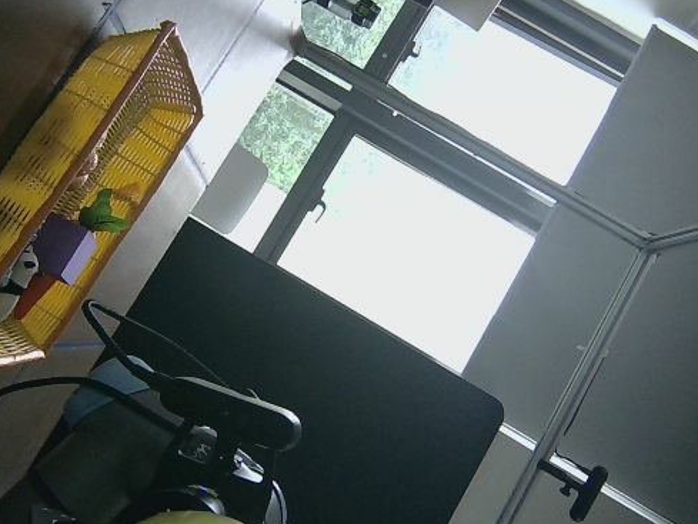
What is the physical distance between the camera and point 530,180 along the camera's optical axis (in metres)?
1.506

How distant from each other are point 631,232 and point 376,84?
65.2 cm

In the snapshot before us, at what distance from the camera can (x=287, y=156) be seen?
9.922ft

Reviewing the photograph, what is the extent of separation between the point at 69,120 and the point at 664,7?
278.4 centimetres

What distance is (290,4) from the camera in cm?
126.7

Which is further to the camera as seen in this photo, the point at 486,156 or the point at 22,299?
the point at 486,156

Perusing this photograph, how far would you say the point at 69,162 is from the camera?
617mm

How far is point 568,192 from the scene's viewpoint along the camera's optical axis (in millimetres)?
1508

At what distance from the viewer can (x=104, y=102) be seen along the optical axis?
0.632 meters

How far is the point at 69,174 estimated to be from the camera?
2.001ft

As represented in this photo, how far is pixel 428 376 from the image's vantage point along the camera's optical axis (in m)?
2.481

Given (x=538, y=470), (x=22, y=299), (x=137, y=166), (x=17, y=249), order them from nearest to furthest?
(x=17, y=249) → (x=22, y=299) → (x=137, y=166) → (x=538, y=470)

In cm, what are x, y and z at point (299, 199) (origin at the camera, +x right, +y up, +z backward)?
(-22.6, 28.4, -298.8)

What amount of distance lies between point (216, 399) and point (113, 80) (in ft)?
1.179

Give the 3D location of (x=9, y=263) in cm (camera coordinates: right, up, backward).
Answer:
(-31.1, -0.1, -59.2)

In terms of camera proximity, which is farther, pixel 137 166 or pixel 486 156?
pixel 486 156

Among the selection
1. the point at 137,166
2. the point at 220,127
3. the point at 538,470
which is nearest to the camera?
the point at 137,166

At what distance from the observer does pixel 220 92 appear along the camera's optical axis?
3.808 ft

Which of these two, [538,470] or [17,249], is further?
[538,470]

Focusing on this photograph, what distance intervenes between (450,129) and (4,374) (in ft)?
3.353

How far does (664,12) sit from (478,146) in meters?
1.813

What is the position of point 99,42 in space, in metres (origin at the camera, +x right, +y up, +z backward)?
(-0.258, 0.227, -0.668)

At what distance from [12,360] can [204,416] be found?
0.403 meters
